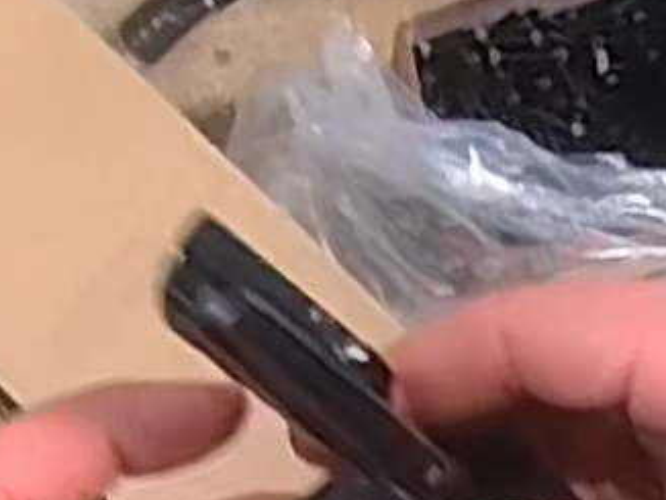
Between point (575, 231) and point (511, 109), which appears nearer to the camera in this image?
point (575, 231)

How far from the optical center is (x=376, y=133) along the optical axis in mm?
664

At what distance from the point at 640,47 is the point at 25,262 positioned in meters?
0.364

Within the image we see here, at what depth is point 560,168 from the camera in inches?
26.00

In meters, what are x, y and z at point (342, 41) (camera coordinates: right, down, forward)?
(0.005, -0.104, 0.721)

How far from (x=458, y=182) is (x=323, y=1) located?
0.226 m

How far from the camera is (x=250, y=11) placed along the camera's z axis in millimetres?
830

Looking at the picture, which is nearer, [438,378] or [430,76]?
[438,378]

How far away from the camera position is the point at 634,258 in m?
0.650

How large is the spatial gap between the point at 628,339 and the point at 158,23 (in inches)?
24.25

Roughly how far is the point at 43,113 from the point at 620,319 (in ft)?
1.302

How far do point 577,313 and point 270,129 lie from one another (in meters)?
0.474

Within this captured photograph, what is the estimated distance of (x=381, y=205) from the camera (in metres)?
0.675

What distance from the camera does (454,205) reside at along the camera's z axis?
64.7 centimetres

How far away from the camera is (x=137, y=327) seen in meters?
0.604

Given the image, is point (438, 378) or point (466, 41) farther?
point (466, 41)

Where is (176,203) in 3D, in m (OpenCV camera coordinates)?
(-0.064, -0.019, 0.596)

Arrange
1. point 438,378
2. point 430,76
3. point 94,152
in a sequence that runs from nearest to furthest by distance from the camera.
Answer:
point 438,378 → point 94,152 → point 430,76

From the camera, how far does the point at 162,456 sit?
25.1 centimetres

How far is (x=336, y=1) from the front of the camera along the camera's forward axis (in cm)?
82.8

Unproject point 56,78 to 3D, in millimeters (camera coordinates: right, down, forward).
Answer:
(-115, -71, 600)

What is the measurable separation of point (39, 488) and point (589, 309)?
0.321 feet

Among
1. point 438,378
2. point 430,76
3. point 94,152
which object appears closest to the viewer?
point 438,378
